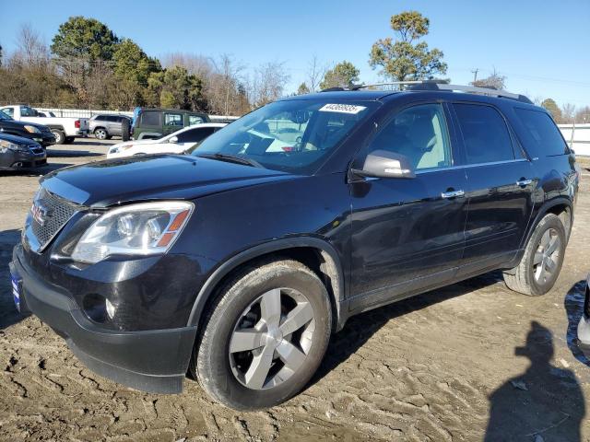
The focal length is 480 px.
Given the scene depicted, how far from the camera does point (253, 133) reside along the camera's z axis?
12.1ft

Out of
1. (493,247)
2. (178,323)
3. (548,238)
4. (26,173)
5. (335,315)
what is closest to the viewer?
(178,323)

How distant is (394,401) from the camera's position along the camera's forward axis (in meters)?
2.90

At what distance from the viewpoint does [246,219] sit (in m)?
2.45

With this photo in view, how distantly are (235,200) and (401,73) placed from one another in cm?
3781

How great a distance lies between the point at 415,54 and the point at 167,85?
21968 millimetres

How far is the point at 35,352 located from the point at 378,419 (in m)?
2.27

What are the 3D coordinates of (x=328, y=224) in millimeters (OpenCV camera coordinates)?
(192, 18, 2756)

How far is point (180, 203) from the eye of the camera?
7.61 ft

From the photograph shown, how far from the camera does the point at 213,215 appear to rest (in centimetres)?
236

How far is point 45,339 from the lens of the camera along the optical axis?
11.1 ft

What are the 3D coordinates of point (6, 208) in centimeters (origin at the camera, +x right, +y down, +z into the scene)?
(-452, -20, 756)

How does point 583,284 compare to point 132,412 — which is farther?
point 583,284

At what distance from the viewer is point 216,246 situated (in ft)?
7.66

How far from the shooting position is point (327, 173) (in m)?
2.86

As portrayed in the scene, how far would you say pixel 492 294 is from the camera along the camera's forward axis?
16.2 ft

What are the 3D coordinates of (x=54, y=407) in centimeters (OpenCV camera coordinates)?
(-131, 102, 263)

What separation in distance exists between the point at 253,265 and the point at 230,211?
33 cm

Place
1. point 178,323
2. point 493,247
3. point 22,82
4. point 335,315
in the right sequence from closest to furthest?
point 178,323 → point 335,315 → point 493,247 → point 22,82

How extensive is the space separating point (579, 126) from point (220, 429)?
115ft

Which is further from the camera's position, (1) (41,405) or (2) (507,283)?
(2) (507,283)

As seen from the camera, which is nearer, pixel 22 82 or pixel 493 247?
pixel 493 247

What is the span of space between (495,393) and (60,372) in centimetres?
273
